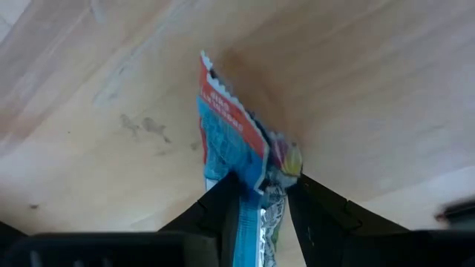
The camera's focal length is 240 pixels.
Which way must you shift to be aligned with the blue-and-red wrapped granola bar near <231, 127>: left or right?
left
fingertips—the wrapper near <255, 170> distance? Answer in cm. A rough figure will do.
approx. 2 cm
